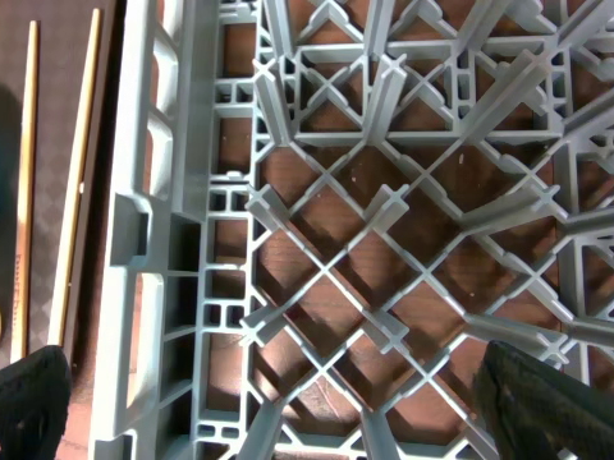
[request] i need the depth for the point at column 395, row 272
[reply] 250 mm.
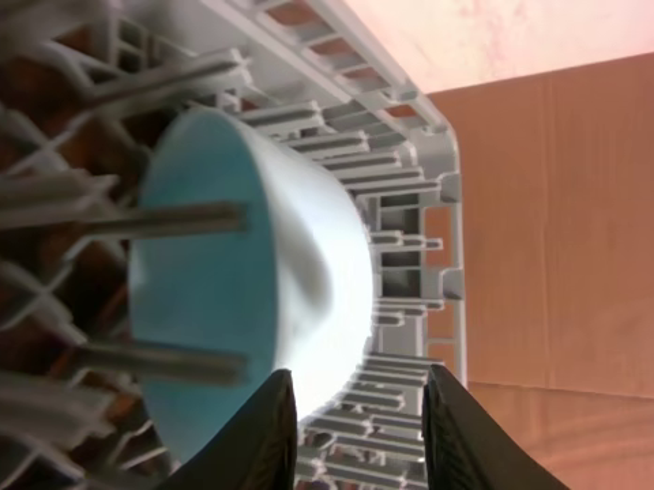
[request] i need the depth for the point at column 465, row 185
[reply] 599 mm.
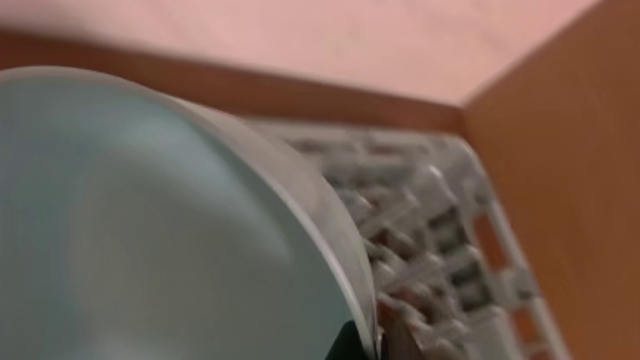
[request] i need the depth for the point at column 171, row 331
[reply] 148 mm.
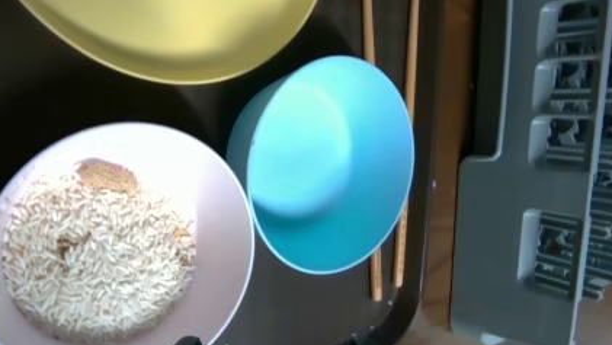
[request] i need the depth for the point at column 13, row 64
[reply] 200 mm.
